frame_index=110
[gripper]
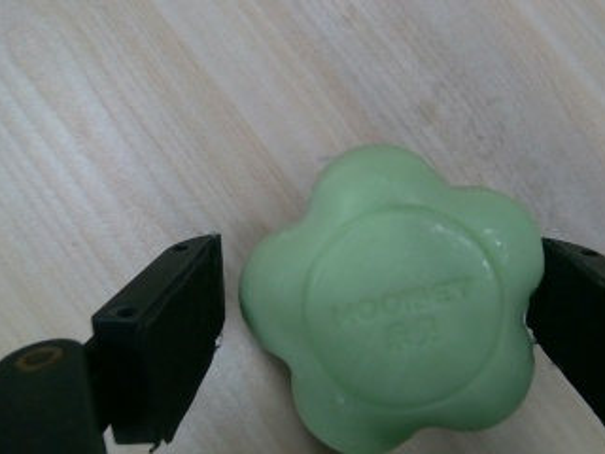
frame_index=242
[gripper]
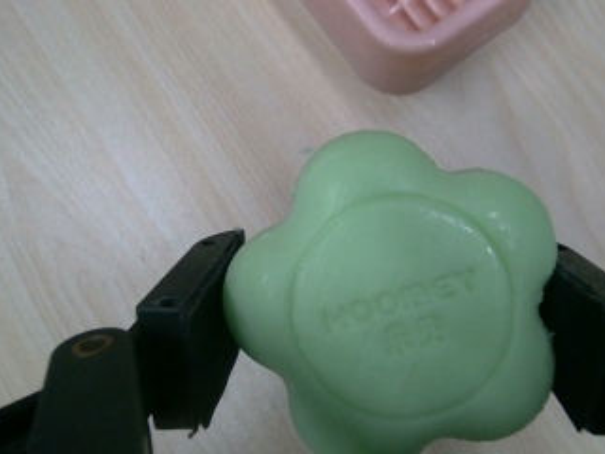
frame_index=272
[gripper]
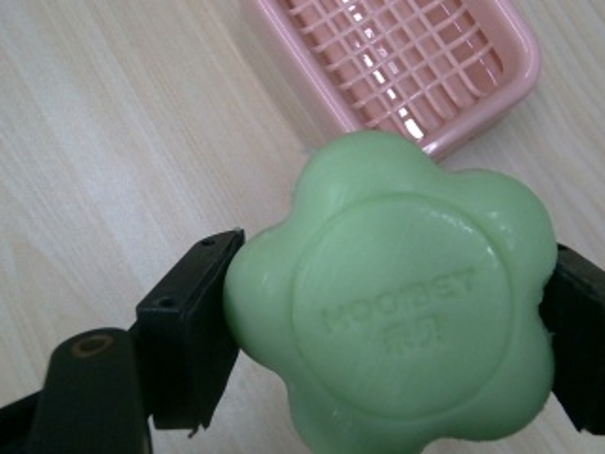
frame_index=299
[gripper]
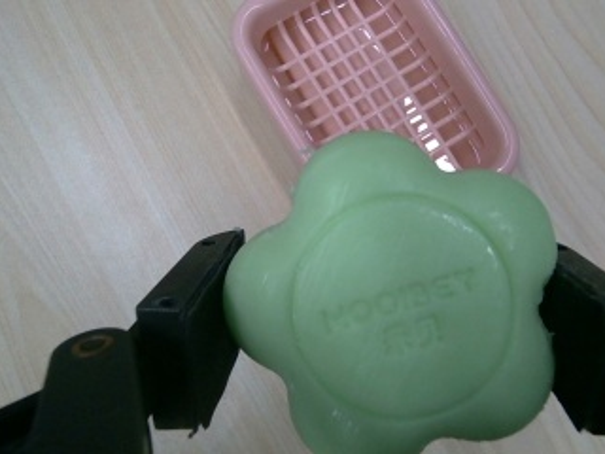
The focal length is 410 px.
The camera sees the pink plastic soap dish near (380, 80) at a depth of 185mm.
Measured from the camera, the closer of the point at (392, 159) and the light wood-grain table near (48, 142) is the point at (392, 159).
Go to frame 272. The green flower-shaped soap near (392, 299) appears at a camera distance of 66mm.
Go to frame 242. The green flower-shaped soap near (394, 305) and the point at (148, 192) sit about 135mm from each other.
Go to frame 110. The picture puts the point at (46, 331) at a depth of 117mm.
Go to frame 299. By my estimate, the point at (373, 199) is 66mm from the camera.
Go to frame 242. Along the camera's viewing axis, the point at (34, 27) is 182mm out.
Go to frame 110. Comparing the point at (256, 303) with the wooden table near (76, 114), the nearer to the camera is the point at (256, 303).
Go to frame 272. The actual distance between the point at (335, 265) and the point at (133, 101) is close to 163mm.
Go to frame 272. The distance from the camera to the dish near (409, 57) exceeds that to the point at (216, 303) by 94mm.
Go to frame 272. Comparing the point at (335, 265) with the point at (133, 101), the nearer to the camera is the point at (335, 265).
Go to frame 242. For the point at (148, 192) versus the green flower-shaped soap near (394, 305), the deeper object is the point at (148, 192).
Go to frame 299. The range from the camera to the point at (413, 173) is 69mm.
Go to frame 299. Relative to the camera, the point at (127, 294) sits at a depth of 199mm.
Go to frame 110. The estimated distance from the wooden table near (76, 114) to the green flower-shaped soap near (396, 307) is 100mm.
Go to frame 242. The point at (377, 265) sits 66mm from the camera.
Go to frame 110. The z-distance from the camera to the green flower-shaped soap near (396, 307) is 76mm.
